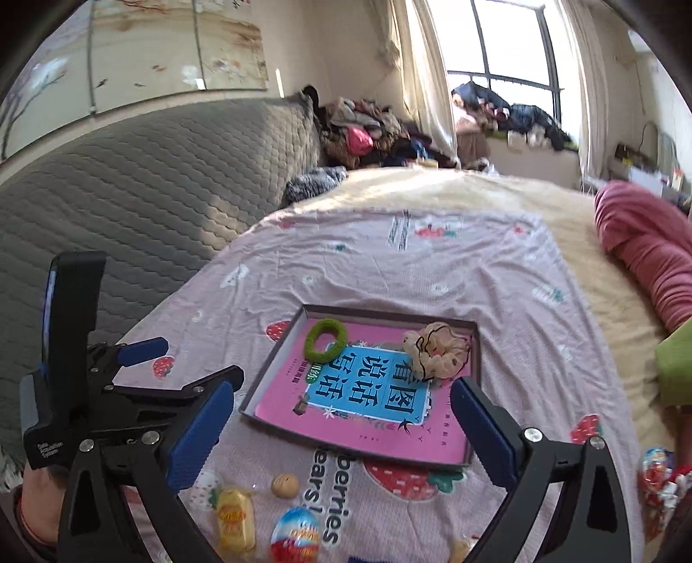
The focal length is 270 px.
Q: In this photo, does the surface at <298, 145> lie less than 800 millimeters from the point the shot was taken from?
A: nope
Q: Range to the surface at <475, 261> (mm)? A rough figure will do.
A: 530 millimeters
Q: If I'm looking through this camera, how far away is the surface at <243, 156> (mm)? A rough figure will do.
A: 944 millimeters
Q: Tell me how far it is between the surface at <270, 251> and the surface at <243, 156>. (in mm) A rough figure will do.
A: 567 millimeters
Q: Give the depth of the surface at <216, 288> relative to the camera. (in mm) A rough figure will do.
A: 618 millimeters
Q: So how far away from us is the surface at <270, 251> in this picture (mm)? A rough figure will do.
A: 721 millimeters
